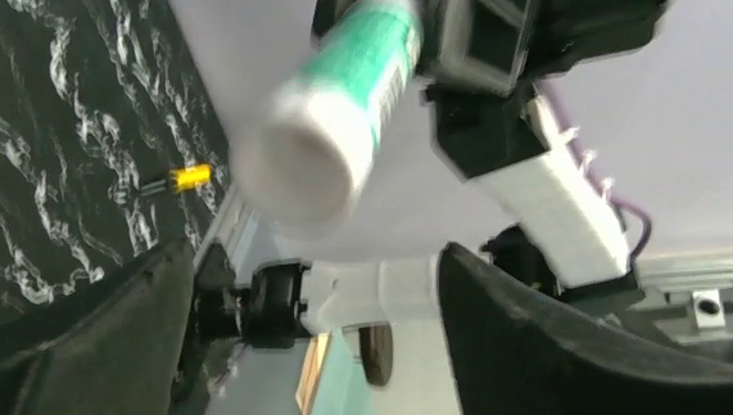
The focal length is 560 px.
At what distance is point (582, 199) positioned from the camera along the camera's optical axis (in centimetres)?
40.7

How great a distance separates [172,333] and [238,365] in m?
0.648

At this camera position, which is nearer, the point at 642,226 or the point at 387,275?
the point at 387,275

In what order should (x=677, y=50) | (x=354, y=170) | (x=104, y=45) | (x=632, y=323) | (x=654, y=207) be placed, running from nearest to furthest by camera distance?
1. (x=354, y=170)
2. (x=104, y=45)
3. (x=677, y=50)
4. (x=654, y=207)
5. (x=632, y=323)

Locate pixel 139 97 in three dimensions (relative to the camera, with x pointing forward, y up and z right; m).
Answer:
(0.572, 0.119, -0.245)

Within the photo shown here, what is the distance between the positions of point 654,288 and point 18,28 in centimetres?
90.3

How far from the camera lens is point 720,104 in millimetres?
710

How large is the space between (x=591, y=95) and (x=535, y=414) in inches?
27.77

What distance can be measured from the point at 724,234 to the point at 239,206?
0.701 metres

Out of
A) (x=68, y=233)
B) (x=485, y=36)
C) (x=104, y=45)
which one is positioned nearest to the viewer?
(x=485, y=36)

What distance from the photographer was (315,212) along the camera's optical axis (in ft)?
0.273

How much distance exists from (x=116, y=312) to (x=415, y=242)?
852mm

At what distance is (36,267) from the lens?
41.5 cm

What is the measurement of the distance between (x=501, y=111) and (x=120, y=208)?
387mm

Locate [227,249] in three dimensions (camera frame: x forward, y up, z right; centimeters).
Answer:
(73.8, -5.6, -18.8)

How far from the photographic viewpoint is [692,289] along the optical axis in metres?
0.890

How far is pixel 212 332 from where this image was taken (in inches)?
24.60

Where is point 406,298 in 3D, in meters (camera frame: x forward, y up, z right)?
(0.557, -0.089, 0.038)

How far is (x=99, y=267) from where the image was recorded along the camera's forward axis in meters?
0.486

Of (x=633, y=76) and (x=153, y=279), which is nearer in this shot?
(x=153, y=279)

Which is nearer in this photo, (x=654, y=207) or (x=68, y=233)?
(x=68, y=233)

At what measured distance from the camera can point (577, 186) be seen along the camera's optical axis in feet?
1.303

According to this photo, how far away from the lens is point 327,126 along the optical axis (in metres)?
0.071
